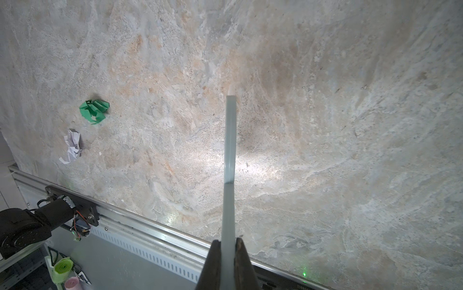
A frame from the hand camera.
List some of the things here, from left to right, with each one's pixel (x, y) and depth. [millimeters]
- white crumpled paper: [72, 139], 359 mm
- green crumpled paper: [93, 111], 291 mm

